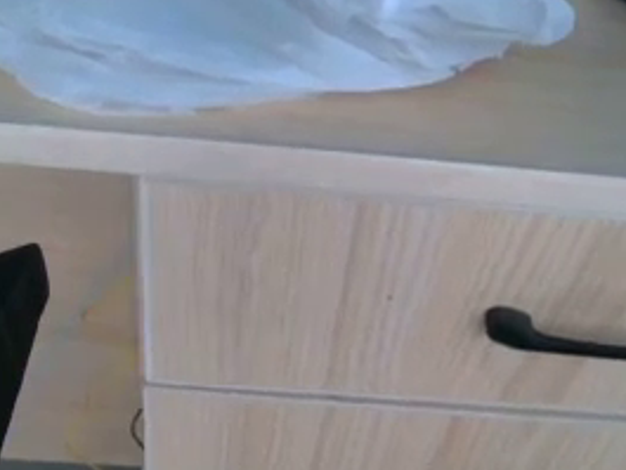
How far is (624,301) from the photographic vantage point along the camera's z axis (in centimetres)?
34.8

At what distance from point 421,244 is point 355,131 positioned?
0.055m

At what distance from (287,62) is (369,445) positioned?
21.6 centimetres

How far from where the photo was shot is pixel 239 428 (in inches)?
15.83

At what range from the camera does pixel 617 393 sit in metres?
0.388

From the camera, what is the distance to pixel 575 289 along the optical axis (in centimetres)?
34.2

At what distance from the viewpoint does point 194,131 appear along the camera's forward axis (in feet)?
0.955

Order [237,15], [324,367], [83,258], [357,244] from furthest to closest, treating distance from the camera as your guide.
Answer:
1. [83,258]
2. [324,367]
3. [357,244]
4. [237,15]

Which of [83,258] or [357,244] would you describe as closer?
[357,244]

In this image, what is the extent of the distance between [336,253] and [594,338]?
133 mm

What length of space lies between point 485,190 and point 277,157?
0.082 metres

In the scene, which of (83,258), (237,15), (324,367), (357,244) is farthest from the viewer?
(83,258)

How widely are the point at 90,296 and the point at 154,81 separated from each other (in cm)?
75.4

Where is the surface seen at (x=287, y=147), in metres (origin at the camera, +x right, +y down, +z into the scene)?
(-0.010, -0.032, 0.292)

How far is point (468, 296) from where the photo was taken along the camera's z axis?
0.343 metres

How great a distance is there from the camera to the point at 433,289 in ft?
1.115

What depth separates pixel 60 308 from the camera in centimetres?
100.6

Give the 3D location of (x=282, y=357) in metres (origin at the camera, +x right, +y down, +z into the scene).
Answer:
(-0.014, 0.059, 0.367)

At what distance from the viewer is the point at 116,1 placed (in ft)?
0.914

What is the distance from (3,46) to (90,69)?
1.42 inches

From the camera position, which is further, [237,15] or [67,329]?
[67,329]

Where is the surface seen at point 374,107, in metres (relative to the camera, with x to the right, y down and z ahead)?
(0.025, -0.051, 0.323)
